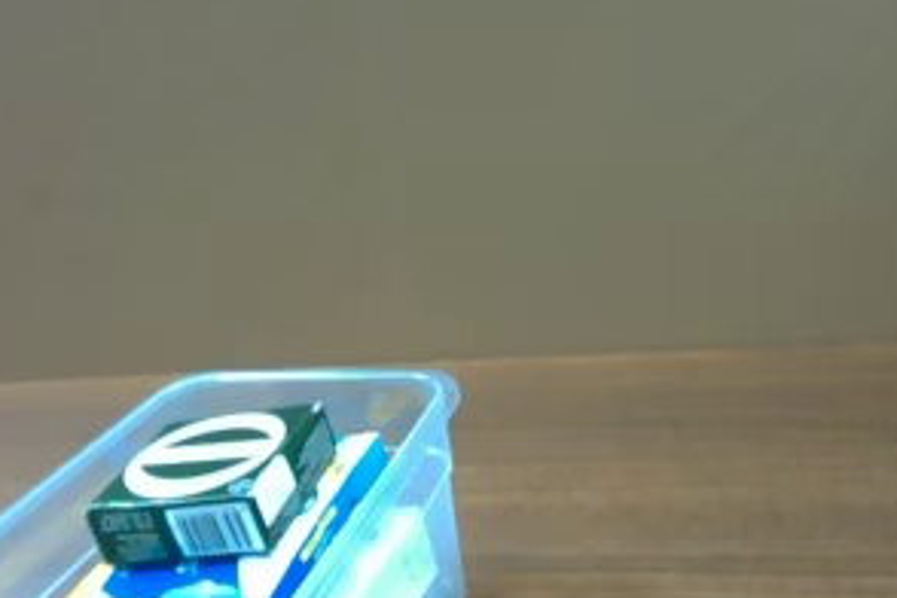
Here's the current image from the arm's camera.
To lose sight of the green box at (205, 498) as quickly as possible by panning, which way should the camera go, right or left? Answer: Right
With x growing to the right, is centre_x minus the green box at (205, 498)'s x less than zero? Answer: No
